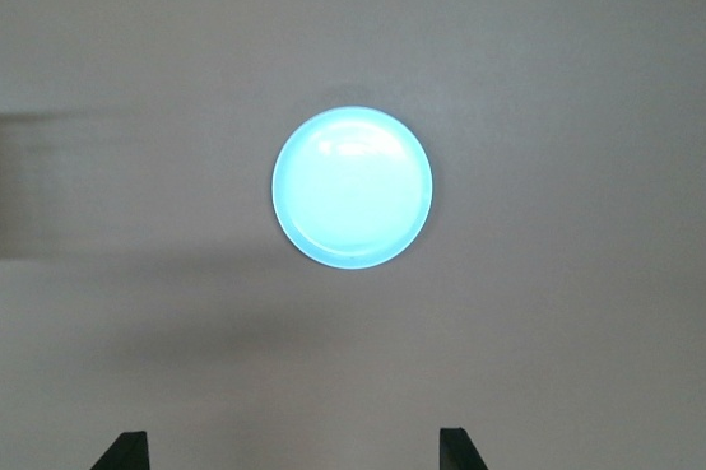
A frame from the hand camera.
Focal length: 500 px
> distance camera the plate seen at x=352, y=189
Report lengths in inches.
23.0 in
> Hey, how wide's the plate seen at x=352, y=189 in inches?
7.4 in
